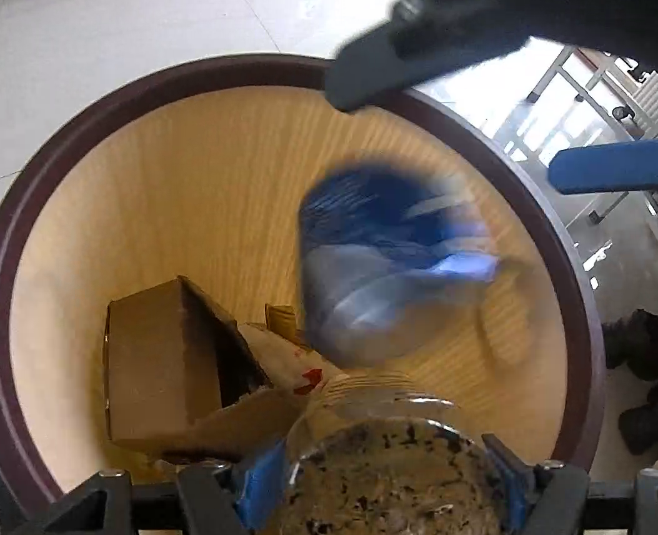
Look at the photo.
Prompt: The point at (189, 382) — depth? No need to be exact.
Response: approx. 22 cm

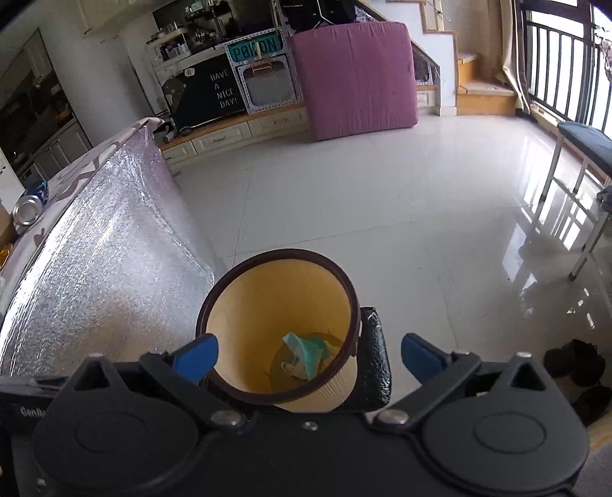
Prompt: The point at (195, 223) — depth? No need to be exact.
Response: approx. 69 cm

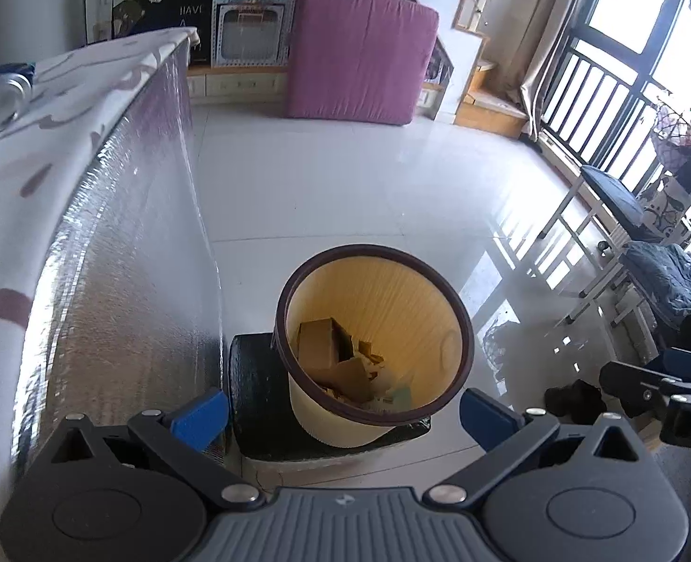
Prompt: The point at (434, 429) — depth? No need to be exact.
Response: approx. 86 cm

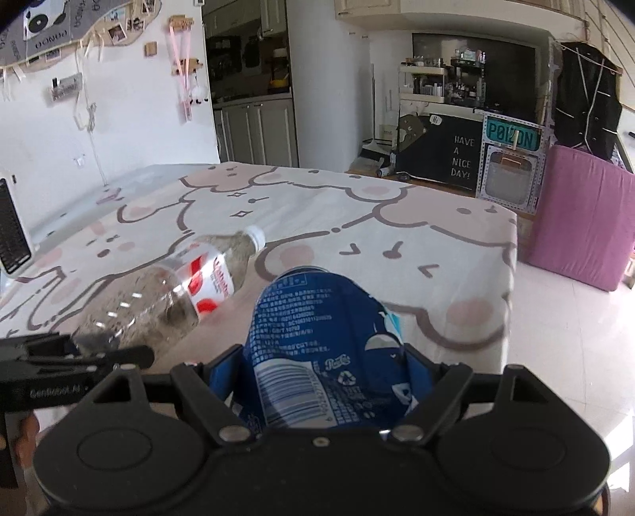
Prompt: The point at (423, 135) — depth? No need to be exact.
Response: approx. 180 cm

